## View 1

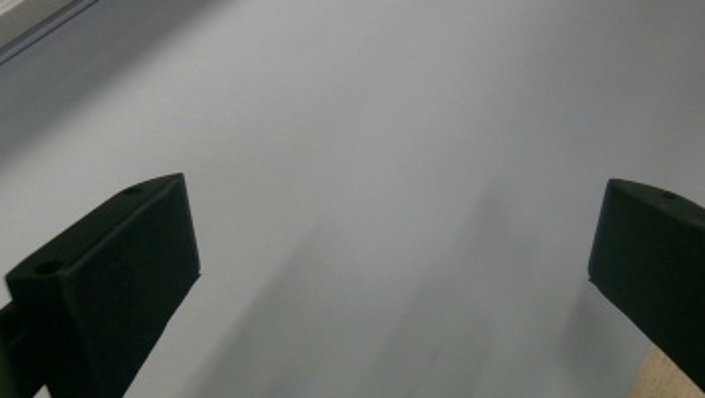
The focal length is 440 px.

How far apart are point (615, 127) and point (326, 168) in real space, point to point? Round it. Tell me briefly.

Approximately 10 cm.

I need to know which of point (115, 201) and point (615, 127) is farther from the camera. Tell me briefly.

Point (615, 127) is further away.

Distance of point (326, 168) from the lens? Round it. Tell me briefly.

Approximately 15 cm.

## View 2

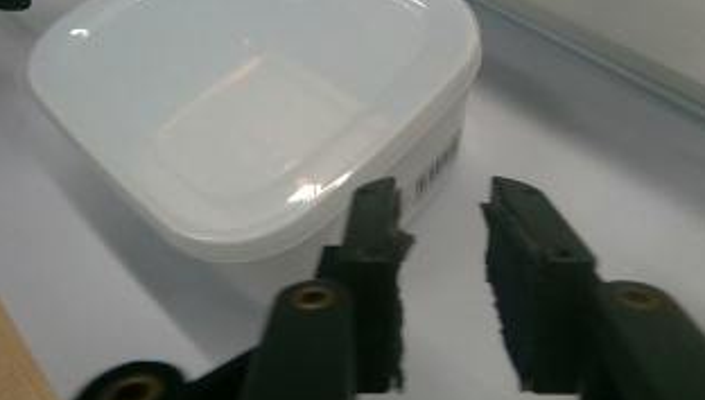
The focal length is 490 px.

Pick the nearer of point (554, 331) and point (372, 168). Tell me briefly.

point (554, 331)

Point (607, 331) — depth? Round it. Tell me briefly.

I'd estimate 6 cm.

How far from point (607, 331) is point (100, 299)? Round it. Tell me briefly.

roughly 18 cm

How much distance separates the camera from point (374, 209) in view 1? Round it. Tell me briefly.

Estimated at 14 cm.

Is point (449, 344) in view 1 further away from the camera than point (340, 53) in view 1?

nope

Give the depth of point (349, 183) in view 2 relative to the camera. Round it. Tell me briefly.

Somewhere near 13 cm.

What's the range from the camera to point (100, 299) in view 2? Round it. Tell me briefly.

Somewhere near 19 cm.

